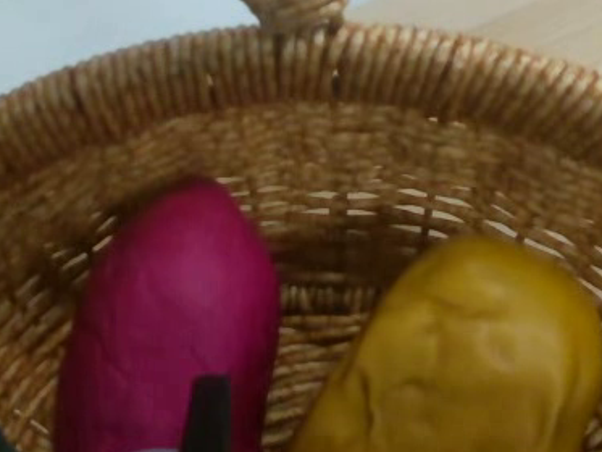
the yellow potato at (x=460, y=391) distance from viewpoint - 18.2 cm
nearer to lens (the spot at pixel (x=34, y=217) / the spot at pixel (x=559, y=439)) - The spot at pixel (x=559, y=439)
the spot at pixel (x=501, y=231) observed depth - 22.2 cm
